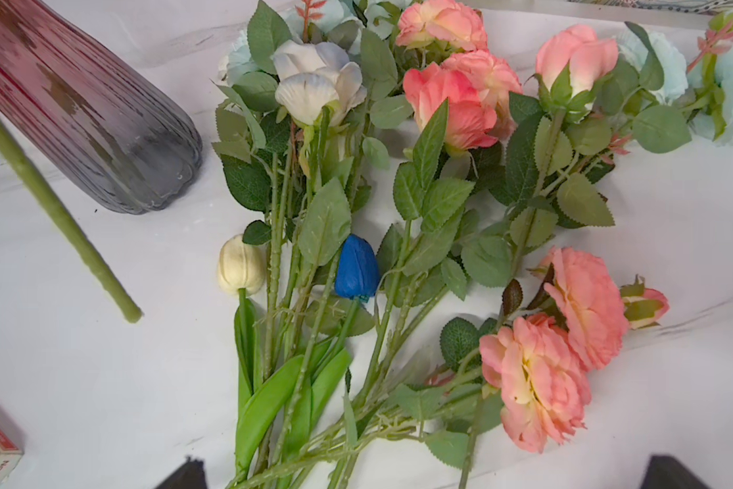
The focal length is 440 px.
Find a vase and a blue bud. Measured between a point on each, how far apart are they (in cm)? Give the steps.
Vase: at (119, 139), depth ~ 34.0 cm
Blue bud: at (356, 271), depth ~ 31.7 cm
Gap in the image plane ~ 20.8 cm
Depth gap = 34.0 - 31.7 = 2.3 cm
Total distance = sqrt(gap in the image plane**2 + depth gap**2) = sqrt(20.8**2 + 2.3**2) = 20.9 cm
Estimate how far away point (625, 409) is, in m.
0.289
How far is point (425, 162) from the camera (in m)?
0.311
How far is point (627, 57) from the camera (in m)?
0.316
